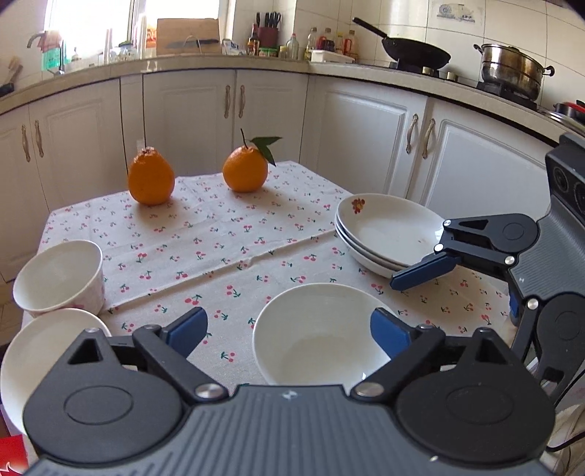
[INFO] the cherry-print desk at 227,249 depth estimate: 33.7 cm
[INFO] pixel 234,84 camera range: 96.6 cm
[INFO] closest to lens, pixel 358,23 or the white bowl at 322,336: the white bowl at 322,336
